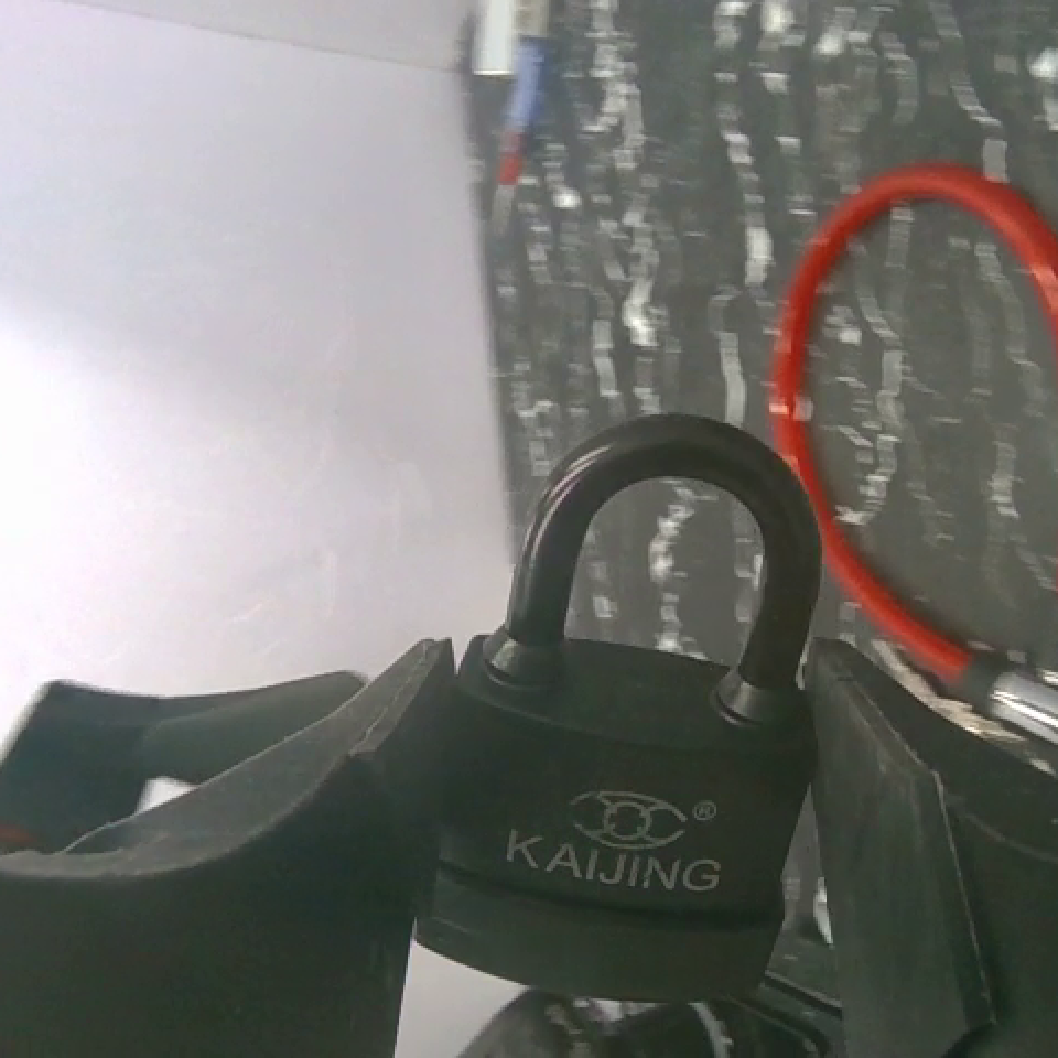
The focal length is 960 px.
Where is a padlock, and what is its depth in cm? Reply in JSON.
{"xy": [627, 754], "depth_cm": 13.2}
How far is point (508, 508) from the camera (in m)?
0.811
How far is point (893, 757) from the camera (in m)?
0.096
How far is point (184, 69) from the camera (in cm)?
78.4
